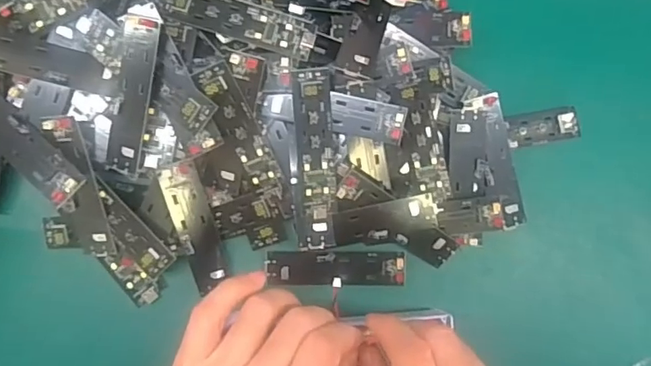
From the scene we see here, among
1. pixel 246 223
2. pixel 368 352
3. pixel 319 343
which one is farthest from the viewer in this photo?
pixel 246 223

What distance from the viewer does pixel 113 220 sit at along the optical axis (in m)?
0.33

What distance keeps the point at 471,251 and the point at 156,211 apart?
8.16 inches

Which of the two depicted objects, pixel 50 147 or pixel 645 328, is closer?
pixel 50 147

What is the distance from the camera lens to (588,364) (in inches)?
14.62

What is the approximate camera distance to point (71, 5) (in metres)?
0.30

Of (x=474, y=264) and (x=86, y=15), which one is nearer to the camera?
(x=86, y=15)

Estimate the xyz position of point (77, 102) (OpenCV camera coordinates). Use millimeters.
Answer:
(-148, -48, 315)

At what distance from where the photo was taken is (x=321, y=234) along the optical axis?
0.34 metres

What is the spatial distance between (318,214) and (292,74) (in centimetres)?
8.9

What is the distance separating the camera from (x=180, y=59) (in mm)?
311

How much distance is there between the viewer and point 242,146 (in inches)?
12.83

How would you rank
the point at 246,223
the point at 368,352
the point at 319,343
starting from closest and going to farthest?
the point at 319,343, the point at 368,352, the point at 246,223

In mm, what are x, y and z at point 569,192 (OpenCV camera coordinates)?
(170, 6, 378)

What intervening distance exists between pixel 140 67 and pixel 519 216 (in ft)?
0.86

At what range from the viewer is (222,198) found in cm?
34.9

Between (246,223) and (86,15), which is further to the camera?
(246,223)

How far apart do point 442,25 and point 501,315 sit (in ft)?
0.65

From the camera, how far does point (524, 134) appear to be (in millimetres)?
371

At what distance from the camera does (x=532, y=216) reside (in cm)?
37.3

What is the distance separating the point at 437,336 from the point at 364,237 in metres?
0.09

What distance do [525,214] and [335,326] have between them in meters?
0.17

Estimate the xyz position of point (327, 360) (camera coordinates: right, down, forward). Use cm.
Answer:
(0.1, 8.7, 26.6)
